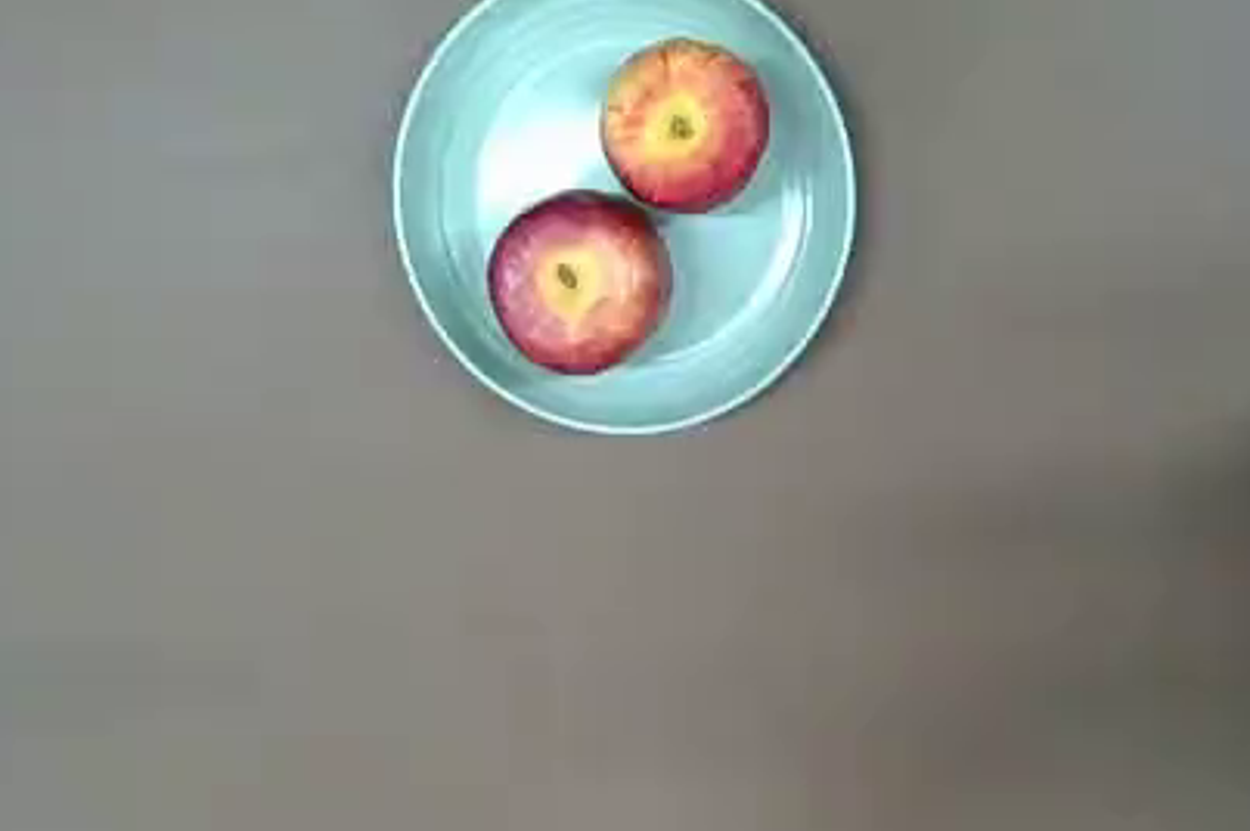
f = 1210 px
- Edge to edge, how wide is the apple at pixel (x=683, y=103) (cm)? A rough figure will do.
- 6 centimeters
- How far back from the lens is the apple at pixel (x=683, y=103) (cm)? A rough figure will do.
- 46 centimeters
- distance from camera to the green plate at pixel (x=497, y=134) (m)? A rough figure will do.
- 0.53 meters
